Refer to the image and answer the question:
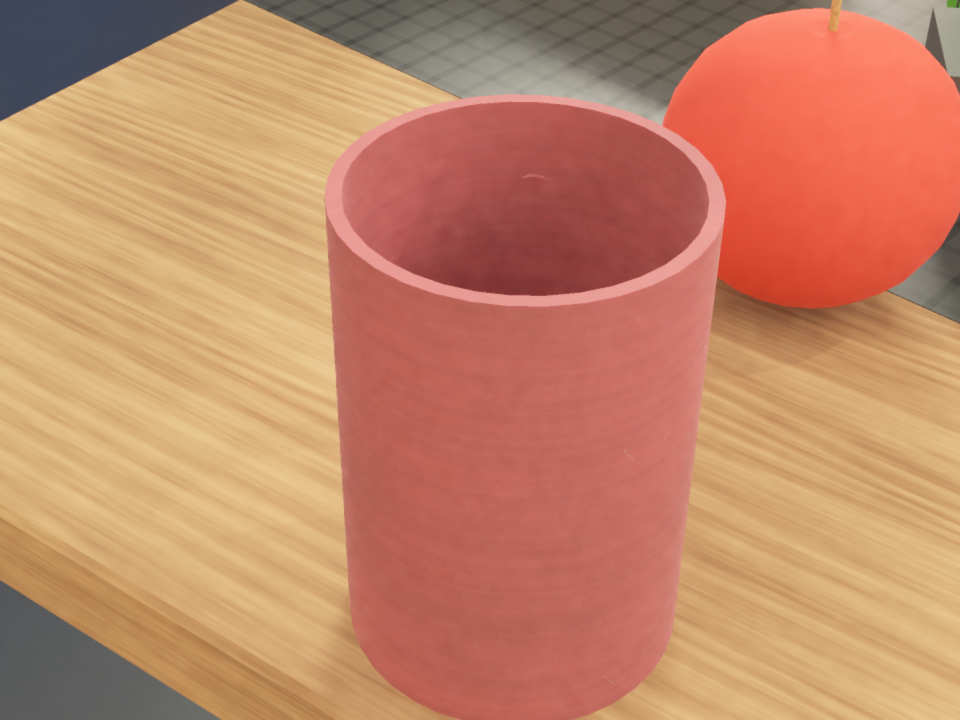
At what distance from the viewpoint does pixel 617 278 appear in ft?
1.070

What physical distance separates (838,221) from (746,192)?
0.079 ft

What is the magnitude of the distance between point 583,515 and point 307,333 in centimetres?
16.0

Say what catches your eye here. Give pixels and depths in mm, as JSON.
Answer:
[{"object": "mug", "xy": [519, 401], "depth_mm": 266}]

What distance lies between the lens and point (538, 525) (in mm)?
284

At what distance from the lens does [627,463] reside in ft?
0.925

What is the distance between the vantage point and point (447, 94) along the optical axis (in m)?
0.536

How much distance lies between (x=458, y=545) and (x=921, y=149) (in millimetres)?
176

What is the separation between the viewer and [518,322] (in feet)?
0.839

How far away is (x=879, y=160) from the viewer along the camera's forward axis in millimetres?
386

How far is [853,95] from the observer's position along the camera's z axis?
0.387 m

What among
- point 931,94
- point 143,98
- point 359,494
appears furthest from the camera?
point 143,98

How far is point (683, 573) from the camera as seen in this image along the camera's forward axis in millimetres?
355

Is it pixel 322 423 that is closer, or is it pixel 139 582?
pixel 139 582

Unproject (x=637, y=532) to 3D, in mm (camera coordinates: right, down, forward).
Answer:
(30, 33, 296)

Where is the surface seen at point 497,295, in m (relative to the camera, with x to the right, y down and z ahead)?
(0.003, -0.011, 0.256)

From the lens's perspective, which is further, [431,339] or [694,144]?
[694,144]

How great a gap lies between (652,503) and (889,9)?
1.186 ft
